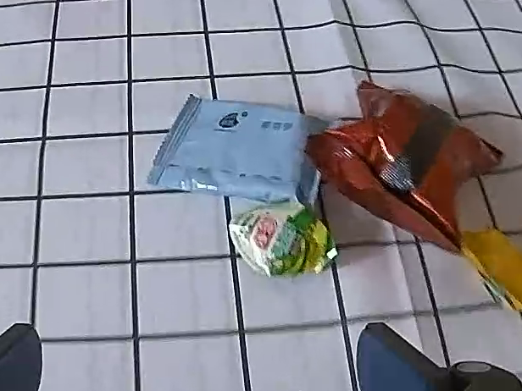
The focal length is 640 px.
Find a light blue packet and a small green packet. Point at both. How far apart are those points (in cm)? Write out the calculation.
Light blue packet: at (237, 159), depth ~ 31.3 cm
Small green packet: at (284, 242), depth ~ 28.8 cm
Difference in the image plane ~ 4.4 cm
Depth difference = 31.3 - 28.8 = 2.5 cm
Distance = sqrt(difference in the image plane**2 + depth difference**2) = sqrt(4.4**2 + 2.5**2) = 5.1 cm
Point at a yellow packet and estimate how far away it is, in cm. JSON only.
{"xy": [513, 267], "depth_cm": 26.2}
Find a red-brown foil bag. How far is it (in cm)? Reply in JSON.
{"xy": [402, 166], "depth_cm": 26.5}
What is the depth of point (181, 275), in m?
0.30
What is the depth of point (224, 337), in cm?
27.9
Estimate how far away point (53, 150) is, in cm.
33.5
